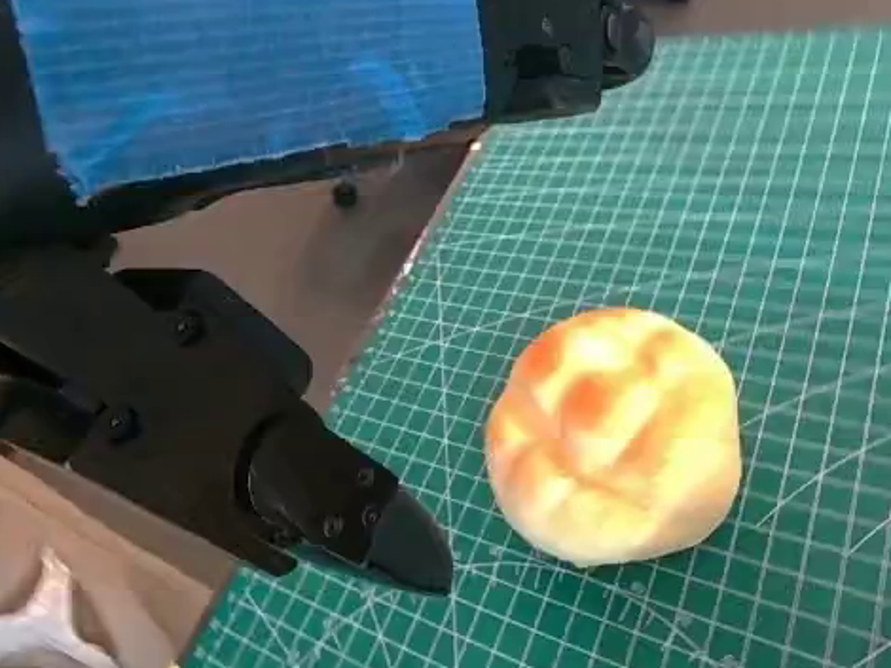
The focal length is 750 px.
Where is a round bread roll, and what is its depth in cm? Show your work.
Pixel: (615, 465)
Endpoints: (597, 310), (626, 560)
Apparent size = sqrt((626 - 597)^2 + (560 - 310)^2) = 252 px
Physical size: about 7.2 cm
Depth = focal length * physical size / apparent size = 750 * 7.2 / 252 = 21.4 cm
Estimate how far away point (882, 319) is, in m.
0.240
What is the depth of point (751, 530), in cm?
21.3
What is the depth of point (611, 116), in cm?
35.4
